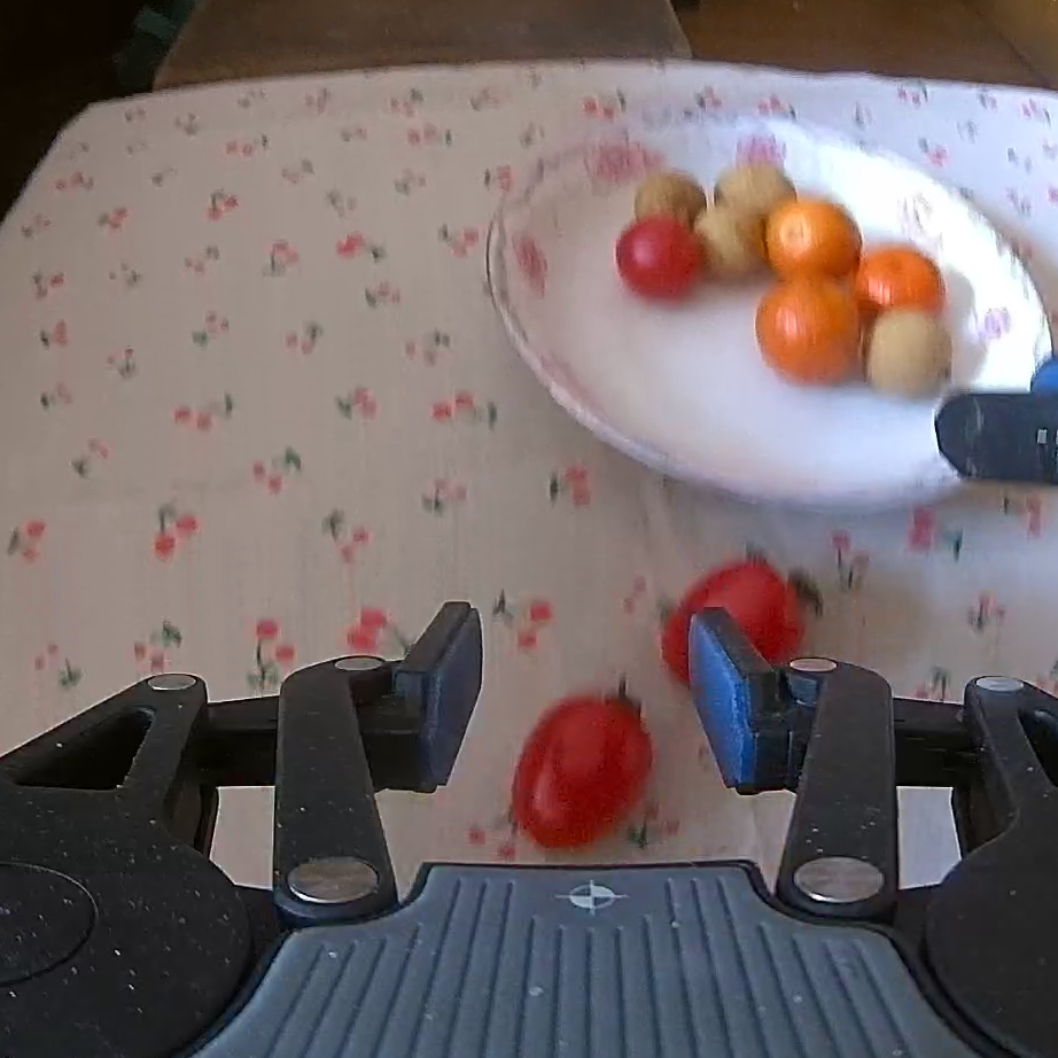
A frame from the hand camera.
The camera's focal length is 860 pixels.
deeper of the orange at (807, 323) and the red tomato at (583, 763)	the orange
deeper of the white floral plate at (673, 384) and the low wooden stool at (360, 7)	the low wooden stool
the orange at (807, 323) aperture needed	33 mm
